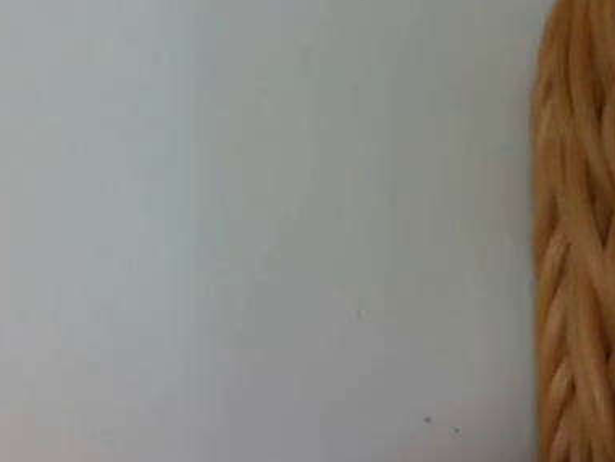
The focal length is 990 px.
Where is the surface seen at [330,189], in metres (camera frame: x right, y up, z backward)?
(0.003, 0.006, -0.140)

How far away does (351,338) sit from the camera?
0.463 ft

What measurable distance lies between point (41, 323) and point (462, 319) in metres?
0.061

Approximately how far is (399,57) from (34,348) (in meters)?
0.064

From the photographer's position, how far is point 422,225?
145 millimetres

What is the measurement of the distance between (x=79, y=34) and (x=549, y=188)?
0.210ft

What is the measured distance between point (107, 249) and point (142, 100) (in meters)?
0.020

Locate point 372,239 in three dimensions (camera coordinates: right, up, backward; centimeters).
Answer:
(0.9, -0.1, -14.2)

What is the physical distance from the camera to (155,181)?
0.130 m

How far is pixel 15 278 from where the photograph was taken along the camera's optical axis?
0.405ft

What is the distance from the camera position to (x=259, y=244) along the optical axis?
136 mm

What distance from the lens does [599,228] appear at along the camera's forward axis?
123 mm

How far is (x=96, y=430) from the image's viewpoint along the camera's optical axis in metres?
0.128

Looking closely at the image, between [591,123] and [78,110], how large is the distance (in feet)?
0.214

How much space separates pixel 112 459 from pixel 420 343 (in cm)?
4.6

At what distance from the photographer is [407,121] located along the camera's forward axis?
0.144m

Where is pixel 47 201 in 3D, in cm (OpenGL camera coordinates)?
(-3.2, 0.4, -12.5)

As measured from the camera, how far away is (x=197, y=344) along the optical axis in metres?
0.133
